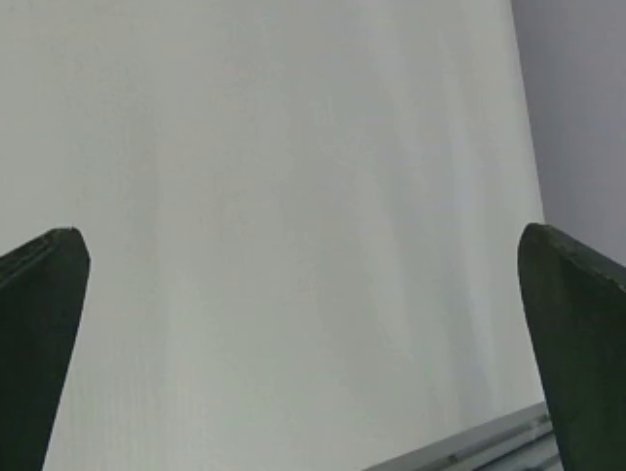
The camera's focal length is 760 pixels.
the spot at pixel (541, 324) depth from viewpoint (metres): 0.139
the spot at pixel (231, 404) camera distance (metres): 0.386
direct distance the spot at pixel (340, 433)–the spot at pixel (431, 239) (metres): 0.196
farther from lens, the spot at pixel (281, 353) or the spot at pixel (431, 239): spot at pixel (431, 239)
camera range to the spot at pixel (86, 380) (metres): 0.313
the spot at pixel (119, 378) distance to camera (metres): 0.328
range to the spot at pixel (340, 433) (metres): 0.461
